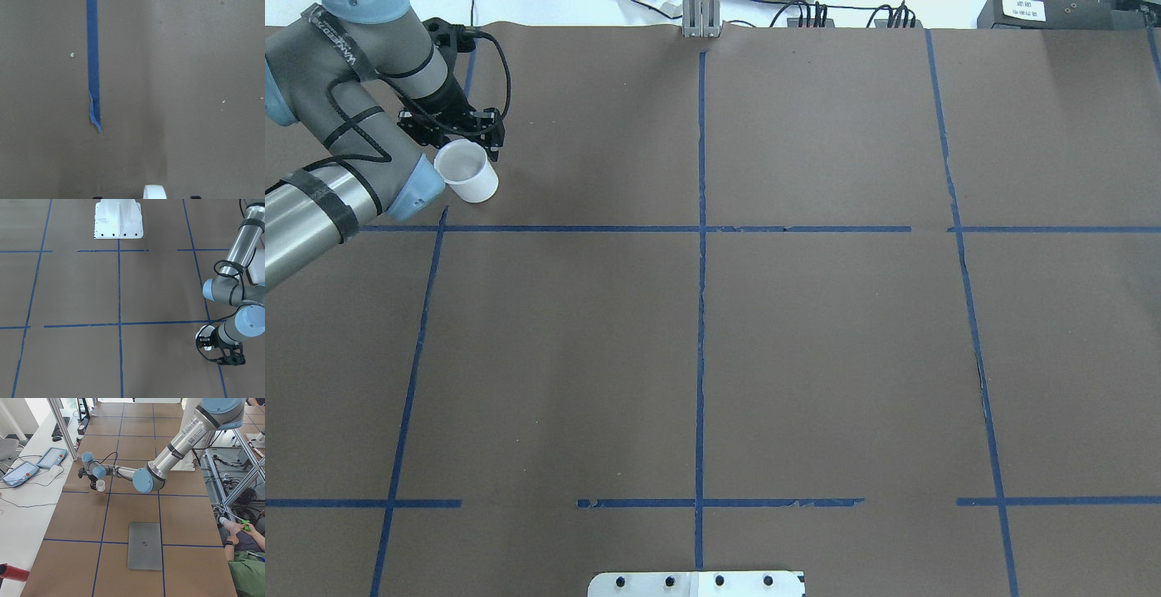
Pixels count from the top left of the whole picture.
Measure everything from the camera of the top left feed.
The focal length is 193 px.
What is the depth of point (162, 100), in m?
0.176
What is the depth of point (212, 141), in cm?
17.6
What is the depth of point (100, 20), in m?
0.177
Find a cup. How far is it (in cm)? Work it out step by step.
Pixel: (155, 191)
Edges: (143, 191), (164, 191)
Size in pixels = 164 − 143 = 21 px
Actual size ≈ 1.6 cm
Distance = focal length × actual size ÷ size in pixels = 193 × 1.6 ÷ 21 = 14.7 cm
